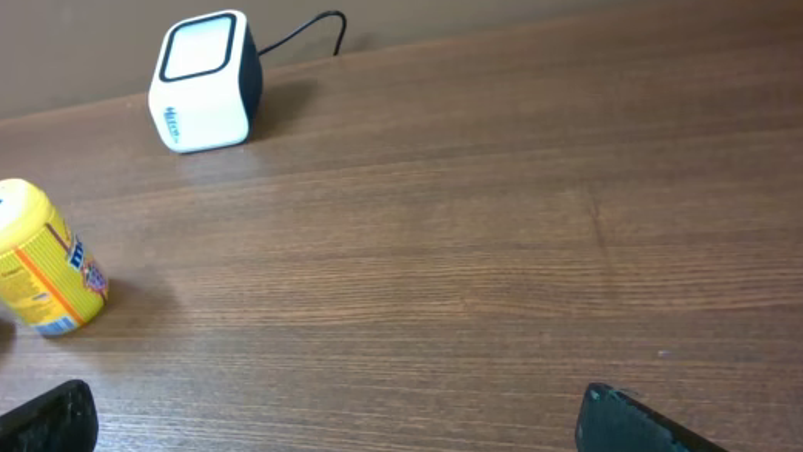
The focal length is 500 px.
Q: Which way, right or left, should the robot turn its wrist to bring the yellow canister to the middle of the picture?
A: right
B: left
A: B
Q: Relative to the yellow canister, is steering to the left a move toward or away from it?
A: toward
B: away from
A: A
